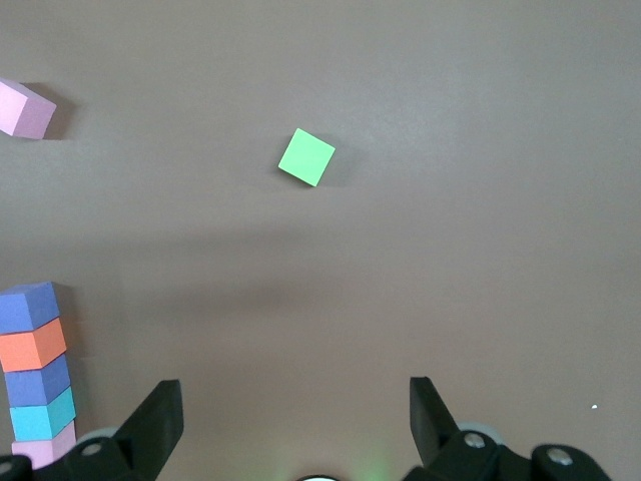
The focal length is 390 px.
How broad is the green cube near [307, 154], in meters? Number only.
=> 0.060
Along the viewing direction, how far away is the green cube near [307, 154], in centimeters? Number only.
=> 54.3
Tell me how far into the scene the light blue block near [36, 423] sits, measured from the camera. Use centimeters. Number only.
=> 60.7
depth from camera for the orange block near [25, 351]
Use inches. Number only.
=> 22.9
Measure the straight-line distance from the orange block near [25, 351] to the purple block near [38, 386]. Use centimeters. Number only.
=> 6.1
